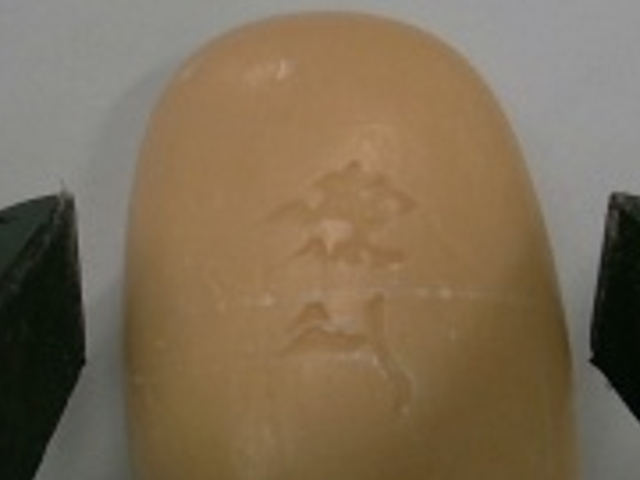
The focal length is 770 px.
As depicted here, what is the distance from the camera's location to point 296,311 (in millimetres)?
99

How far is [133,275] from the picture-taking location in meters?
0.089

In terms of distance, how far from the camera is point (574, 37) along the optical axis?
0.143 meters

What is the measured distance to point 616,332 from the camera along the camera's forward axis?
0.095 m

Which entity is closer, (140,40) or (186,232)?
(186,232)

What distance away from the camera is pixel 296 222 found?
0.330 ft

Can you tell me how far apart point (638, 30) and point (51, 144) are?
0.107 metres

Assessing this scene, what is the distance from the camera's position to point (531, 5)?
0.144 meters

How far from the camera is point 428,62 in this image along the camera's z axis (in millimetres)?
108

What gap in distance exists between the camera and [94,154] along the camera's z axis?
12.6 centimetres

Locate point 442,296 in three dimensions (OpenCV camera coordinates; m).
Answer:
(0.015, 0.007, 0.098)

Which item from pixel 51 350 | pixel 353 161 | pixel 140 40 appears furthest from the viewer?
pixel 140 40

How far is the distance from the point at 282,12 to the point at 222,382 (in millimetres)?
73

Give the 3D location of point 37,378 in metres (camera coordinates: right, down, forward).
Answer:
(-0.030, 0.015, 0.080)

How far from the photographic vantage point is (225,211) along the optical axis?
88 mm

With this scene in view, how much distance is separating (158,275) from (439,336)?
0.037 metres

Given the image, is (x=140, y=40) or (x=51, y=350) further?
(x=140, y=40)

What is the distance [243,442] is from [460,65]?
57 mm

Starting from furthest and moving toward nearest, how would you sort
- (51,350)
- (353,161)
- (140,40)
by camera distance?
(140,40) > (353,161) > (51,350)

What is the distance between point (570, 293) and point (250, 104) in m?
0.050

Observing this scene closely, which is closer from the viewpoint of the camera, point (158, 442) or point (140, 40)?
point (158, 442)

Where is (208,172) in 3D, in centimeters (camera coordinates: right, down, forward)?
(-1.3, -0.8, 9.0)

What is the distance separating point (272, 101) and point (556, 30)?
0.073m
